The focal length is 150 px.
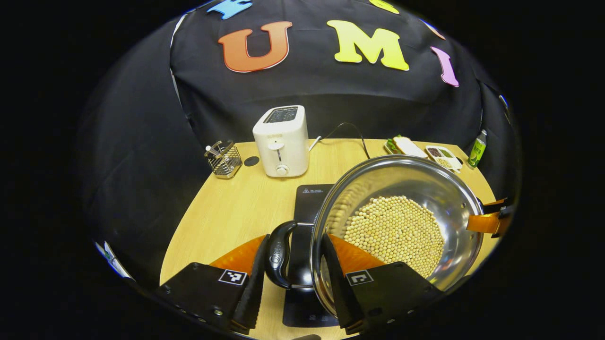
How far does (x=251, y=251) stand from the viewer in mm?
101

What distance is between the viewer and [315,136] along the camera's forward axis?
0.591m

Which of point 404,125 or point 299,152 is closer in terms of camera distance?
point 299,152

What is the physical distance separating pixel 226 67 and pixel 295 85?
28.7 centimetres

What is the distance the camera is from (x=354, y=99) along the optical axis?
0.484 metres

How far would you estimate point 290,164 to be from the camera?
1.131ft

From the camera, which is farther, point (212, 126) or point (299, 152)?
point (212, 126)

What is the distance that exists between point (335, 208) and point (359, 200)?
5.5 centimetres

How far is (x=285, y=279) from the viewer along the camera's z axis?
91 mm

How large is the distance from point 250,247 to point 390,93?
0.674 m

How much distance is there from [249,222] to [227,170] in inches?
6.86

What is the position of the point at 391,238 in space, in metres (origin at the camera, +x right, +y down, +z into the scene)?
(0.116, 0.097, 0.153)

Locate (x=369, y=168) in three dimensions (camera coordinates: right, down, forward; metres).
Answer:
(0.085, -0.005, 0.176)

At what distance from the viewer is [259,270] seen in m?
0.080

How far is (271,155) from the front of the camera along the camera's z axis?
0.326 m

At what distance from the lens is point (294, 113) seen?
35.7cm

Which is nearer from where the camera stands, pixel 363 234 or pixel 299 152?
pixel 363 234
